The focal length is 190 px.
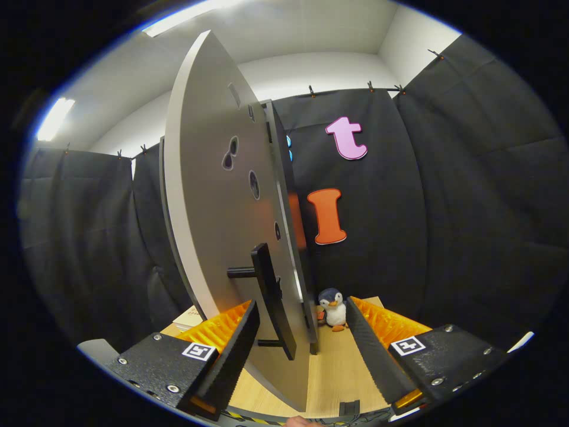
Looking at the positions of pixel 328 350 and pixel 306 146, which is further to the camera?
pixel 306 146

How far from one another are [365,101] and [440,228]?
2.567 feet

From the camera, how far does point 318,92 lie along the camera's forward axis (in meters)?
0.795

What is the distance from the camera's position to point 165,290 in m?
0.991

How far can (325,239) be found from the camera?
32.15 inches

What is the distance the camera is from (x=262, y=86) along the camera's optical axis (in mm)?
901

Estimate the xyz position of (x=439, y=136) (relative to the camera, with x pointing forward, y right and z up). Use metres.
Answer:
(0.597, 0.686, 0.416)

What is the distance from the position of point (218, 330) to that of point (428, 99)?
1.119m

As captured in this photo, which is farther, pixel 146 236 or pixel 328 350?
pixel 146 236

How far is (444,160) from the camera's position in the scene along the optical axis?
0.612 meters

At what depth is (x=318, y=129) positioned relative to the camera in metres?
0.802

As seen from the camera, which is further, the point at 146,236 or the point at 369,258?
the point at 146,236

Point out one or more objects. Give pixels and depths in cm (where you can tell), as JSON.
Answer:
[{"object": "toy penguin", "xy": [333, 308], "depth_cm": 59.1}, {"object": "grey shoe cabinet door", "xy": [215, 225]}, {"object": "wooden floor", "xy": [336, 370]}]

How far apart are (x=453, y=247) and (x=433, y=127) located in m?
0.643

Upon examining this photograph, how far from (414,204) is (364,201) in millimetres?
235

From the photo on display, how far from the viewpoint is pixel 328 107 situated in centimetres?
79.0

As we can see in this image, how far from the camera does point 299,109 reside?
0.821 m

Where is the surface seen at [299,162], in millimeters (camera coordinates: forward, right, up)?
(825, 61, 259)
